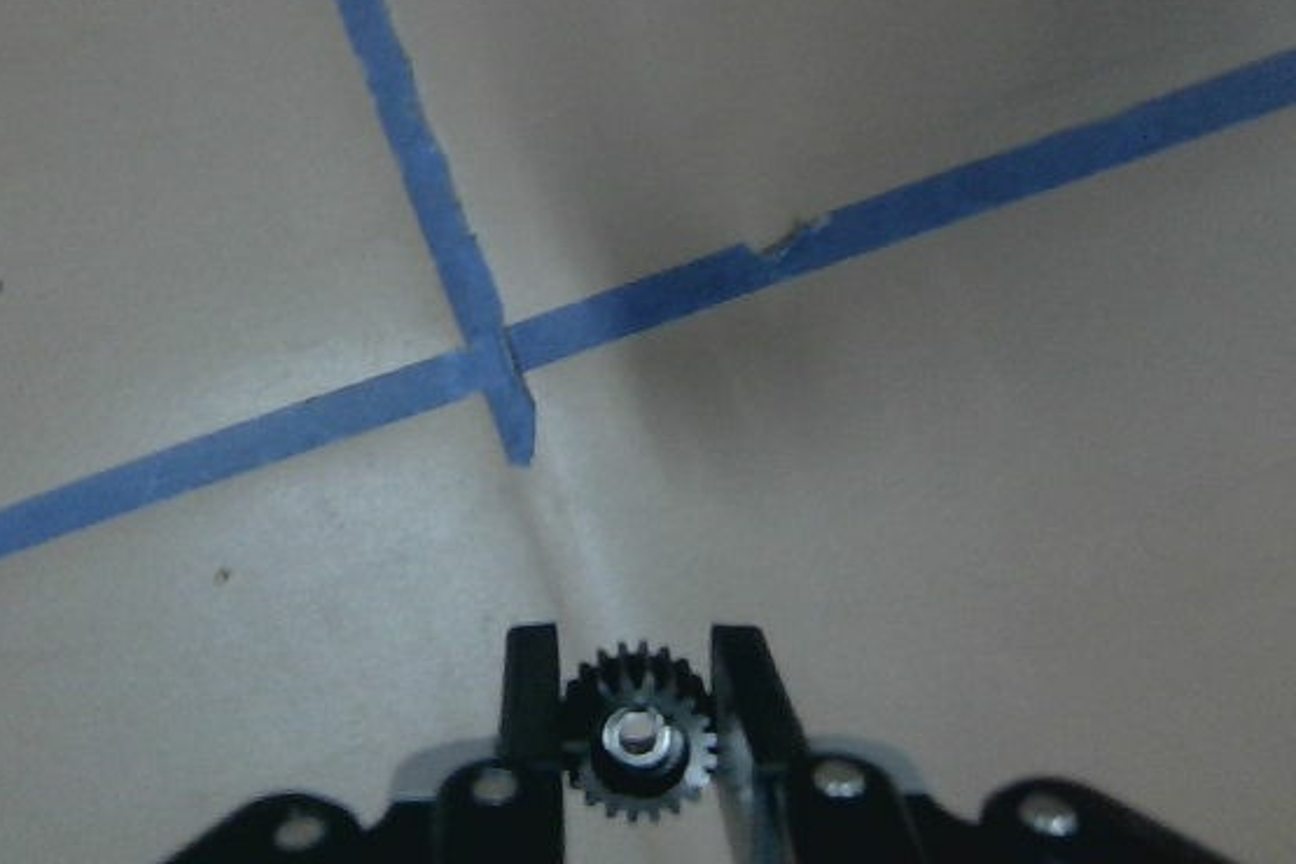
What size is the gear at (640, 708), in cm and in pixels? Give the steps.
Actual size ~ 2.1 cm
Edge pixels: (640, 645), (640, 813)
Apparent size = 813 - 645 = 168 px
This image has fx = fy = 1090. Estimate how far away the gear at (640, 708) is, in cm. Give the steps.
Distance = focal length * actual size / apparent size = 1090 * 2.1 / 168 = 13.6 cm
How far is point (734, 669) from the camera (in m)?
0.137
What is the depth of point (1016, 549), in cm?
21.7
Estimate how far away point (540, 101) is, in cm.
21.3
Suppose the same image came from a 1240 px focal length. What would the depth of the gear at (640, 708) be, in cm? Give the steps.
Distance = focal length * actual size / apparent size = 1240 * 2.1 / 168 = 15.5 cm
